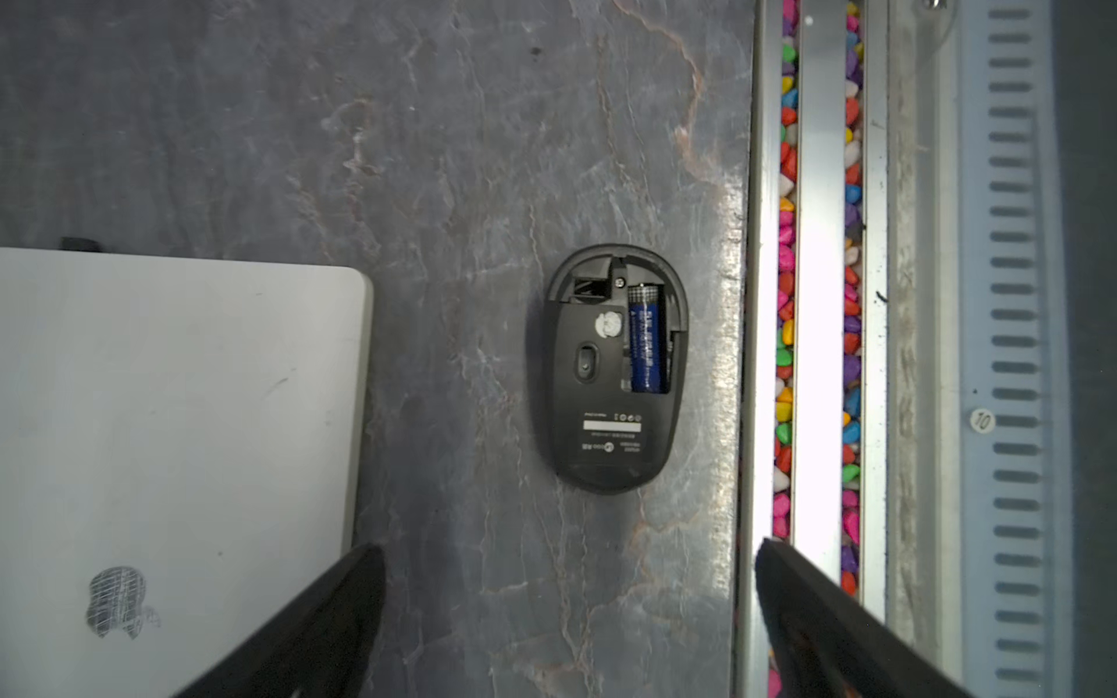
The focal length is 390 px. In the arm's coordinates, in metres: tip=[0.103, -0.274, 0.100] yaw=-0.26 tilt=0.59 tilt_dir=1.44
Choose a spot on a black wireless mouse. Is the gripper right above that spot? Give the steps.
Black wireless mouse: at (614, 316)
Going straight down, the gripper lands at: (578, 493)
Error right in the image ≈ 0.016 m
Error up in the image ≈ 0.067 m
Image right, in the arm's axes = (cos(yaw), sin(yaw)) = (cos(-0.26), sin(-0.26)) = (0.966, -0.257)
Image up, in the arm's axes = (-sin(yaw), cos(yaw)) = (0.257, 0.966)
Move = error right · image right + error up · image up = 0.016 · (0.966, -0.257) + 0.067 · (0.257, 0.966) = (0.033, 0.061) m
Goal = tip + move = (0.103, -0.274) + (0.033, 0.061) = (0.136, -0.213) m
Distance to move = √(0.033² + 0.061²) = 0.069 m
Lined up (within 0.02 m)? 0.069 ≥ 0.02, so no
